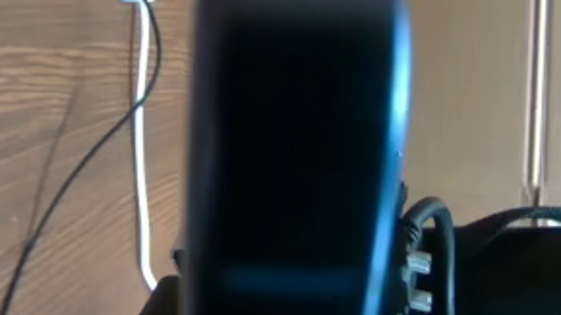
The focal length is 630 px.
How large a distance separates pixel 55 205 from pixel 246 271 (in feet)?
1.78

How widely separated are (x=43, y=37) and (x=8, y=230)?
0.17m

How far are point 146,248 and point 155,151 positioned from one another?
11.2 centimetres

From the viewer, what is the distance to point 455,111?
1015mm

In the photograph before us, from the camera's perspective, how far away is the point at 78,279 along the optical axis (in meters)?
0.60

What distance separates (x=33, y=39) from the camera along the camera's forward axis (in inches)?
19.91

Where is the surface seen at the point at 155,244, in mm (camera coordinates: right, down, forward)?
(-150, 103, 751)

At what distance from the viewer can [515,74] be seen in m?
0.98

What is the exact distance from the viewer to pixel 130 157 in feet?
2.23

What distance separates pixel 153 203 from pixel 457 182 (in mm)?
522

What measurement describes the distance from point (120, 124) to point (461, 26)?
1.899ft

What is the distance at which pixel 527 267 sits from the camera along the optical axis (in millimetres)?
249

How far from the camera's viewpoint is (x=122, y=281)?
2.241ft

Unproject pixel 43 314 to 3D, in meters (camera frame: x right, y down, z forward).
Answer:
(-0.210, 0.138, 0.552)

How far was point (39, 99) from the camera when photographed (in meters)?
0.52

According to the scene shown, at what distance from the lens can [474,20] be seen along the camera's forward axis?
0.98m

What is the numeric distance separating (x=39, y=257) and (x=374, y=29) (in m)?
0.55

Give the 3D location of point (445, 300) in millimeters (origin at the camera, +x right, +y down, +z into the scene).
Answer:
(61, 53, 252)
